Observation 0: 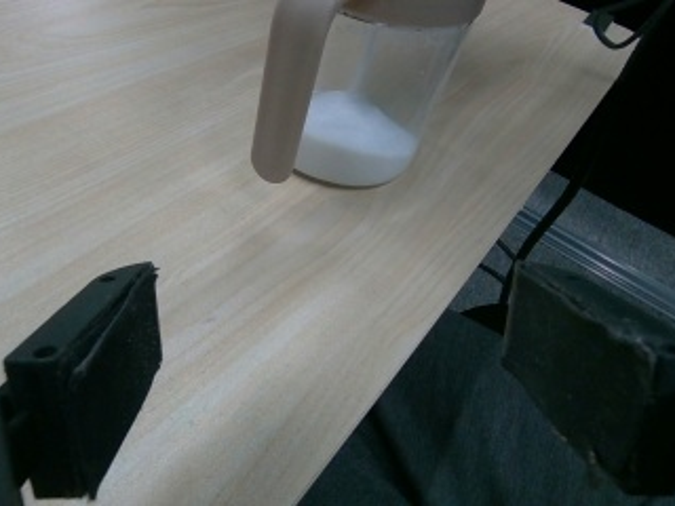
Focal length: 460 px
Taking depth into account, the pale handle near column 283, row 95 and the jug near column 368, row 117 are 47 mm apart.
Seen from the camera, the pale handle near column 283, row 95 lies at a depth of 147 mm.
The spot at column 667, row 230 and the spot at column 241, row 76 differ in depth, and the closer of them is the spot at column 241, row 76.
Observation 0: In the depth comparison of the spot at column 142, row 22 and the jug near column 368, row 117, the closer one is the jug near column 368, row 117.
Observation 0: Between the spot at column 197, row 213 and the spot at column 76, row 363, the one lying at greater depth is the spot at column 197, row 213.
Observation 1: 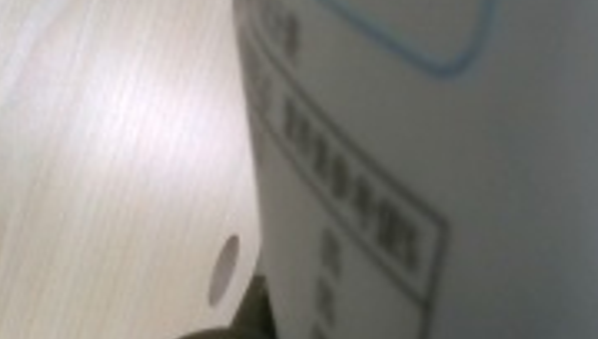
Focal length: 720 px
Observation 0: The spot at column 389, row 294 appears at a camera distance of 178 mm.
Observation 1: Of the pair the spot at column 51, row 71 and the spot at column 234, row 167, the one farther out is the spot at column 234, row 167.
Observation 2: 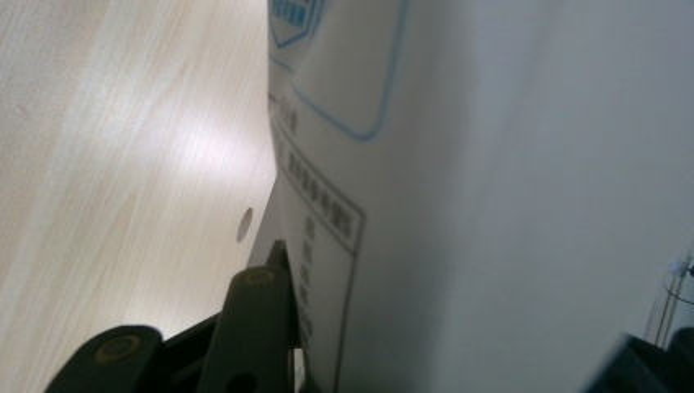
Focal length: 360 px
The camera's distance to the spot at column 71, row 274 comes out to 175 mm.
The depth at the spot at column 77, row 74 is 145 mm.
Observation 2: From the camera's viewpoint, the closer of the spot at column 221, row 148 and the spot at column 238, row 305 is the spot at column 238, row 305.
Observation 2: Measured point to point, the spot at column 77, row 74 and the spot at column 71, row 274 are 98 mm apart.
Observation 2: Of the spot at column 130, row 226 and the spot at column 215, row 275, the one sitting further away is the spot at column 215, row 275.
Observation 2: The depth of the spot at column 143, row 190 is 216 mm.
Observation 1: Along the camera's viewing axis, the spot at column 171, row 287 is 403 mm out.
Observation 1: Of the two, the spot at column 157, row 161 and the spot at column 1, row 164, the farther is the spot at column 157, row 161.
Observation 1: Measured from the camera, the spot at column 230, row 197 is 470 mm away.
